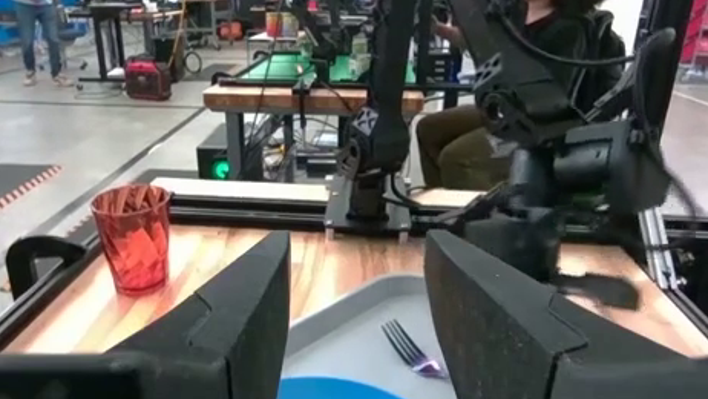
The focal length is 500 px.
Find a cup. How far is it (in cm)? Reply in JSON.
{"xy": [129, 209], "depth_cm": 61.5}
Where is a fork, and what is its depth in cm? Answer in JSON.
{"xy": [423, 364], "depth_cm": 48.5}
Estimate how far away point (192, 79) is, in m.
6.02
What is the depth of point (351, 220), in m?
0.76
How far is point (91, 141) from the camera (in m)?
3.94
